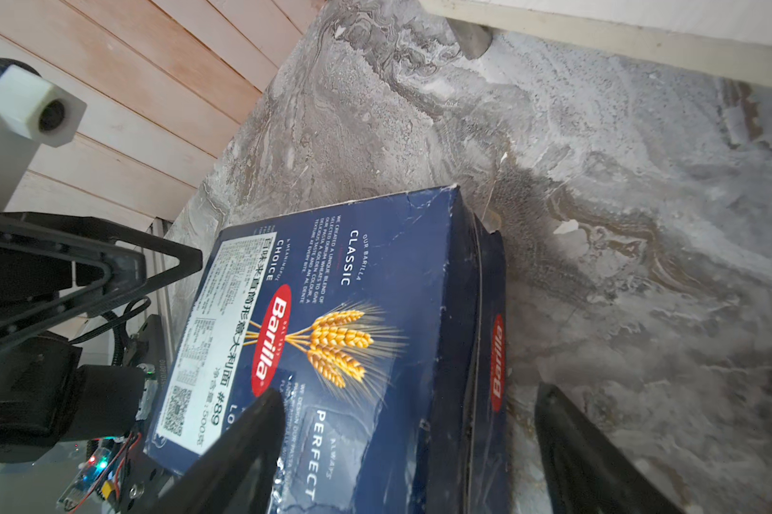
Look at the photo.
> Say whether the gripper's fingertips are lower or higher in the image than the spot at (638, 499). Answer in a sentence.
The gripper's fingertips are higher in the image.
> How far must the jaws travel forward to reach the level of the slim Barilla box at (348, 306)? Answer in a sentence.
In the pointing direction, the distance still to close between the jaws and the slim Barilla box at (348, 306) is 55 mm.
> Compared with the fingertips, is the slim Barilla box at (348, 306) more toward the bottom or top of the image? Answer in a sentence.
The slim Barilla box at (348, 306) is closer to the top edge than the fingertips.
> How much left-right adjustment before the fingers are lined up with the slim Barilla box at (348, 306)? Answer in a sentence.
The left/right displacement of the slim Barilla box at (348, 306) relative to the tool tip is 29 mm left.
